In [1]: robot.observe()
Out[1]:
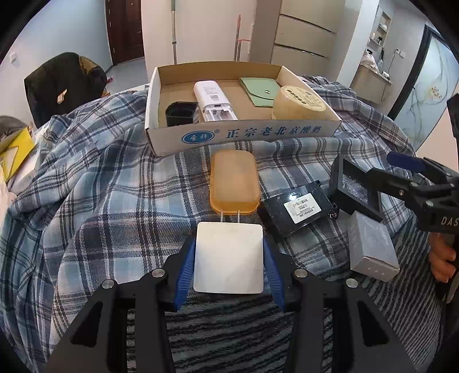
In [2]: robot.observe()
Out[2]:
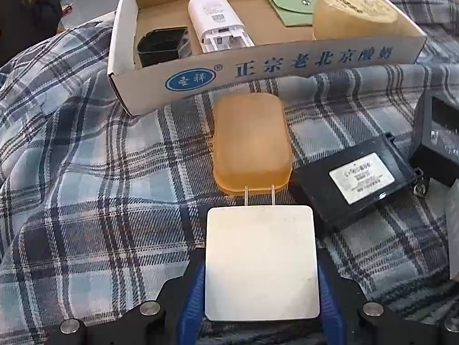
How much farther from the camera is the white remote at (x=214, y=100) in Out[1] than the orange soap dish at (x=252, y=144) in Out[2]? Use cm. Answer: 6.8
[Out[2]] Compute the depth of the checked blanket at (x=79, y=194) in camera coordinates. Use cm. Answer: 12.7
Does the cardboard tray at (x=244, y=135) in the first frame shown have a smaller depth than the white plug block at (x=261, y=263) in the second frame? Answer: No.
